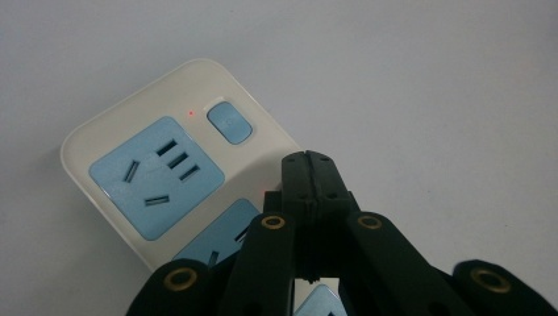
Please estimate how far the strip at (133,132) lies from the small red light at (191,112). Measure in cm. 2.2 cm
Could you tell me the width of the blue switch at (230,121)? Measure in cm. 1.1 cm
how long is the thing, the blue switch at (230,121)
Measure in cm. 1.8 cm
